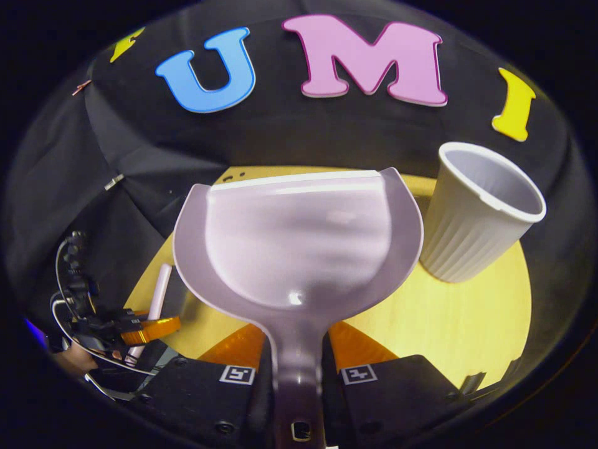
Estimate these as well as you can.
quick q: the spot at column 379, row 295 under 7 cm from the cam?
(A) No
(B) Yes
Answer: (A) No
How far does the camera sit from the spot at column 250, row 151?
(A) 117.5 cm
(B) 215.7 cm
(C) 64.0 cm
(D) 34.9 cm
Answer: (C) 64.0 cm
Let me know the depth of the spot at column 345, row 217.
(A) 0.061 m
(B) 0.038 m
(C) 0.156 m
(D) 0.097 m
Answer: (C) 0.156 m
